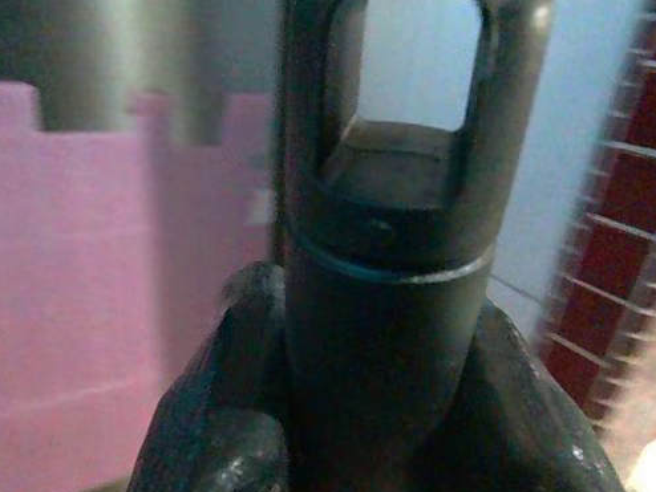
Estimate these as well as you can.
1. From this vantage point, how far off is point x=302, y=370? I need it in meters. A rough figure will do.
0.06
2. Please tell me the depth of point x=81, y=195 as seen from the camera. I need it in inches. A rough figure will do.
17
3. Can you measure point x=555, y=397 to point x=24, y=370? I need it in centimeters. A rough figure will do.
49
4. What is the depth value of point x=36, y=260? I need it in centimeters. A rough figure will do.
42
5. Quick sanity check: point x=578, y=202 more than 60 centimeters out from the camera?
no
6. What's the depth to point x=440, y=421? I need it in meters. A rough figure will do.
0.07
